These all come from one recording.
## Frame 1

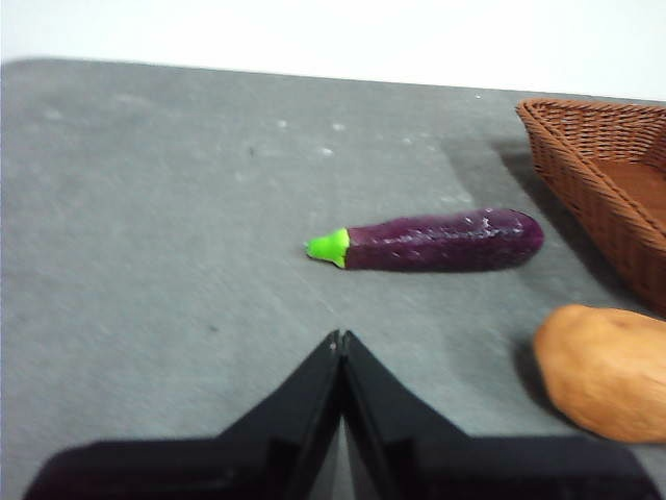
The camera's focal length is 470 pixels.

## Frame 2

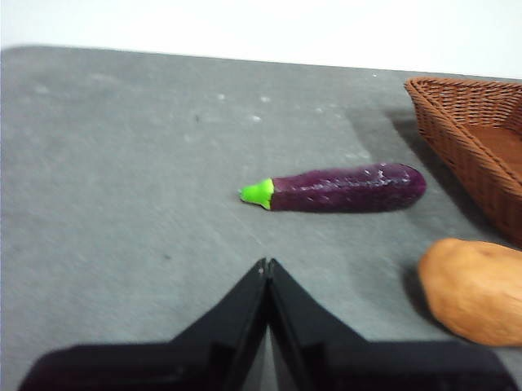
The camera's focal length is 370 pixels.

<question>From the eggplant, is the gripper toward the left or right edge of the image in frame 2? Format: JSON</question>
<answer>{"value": "left"}</answer>
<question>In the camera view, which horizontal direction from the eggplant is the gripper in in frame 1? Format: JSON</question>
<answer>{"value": "left"}</answer>
